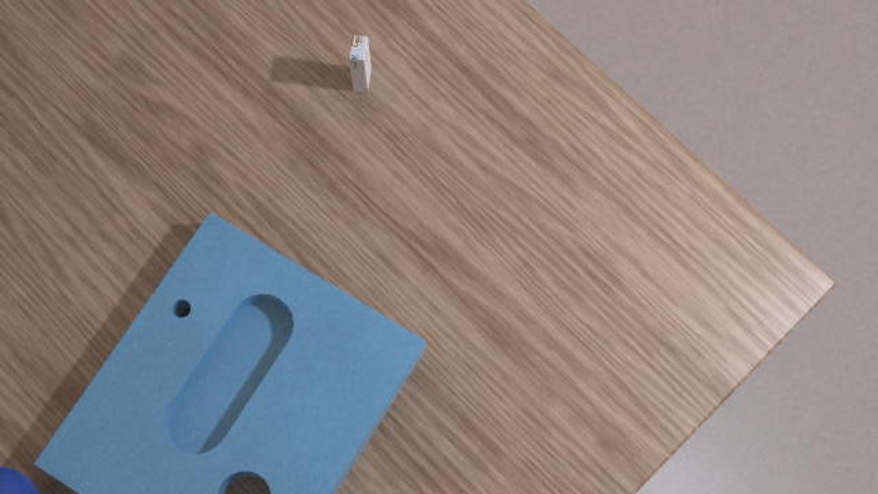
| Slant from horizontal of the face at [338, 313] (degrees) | 0 |
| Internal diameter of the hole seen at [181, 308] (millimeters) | 12 |
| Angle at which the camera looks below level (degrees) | 73 |
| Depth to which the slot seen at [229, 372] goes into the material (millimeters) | 15 |
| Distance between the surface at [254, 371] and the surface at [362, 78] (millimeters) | 213 |
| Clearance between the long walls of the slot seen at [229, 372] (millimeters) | 41 |
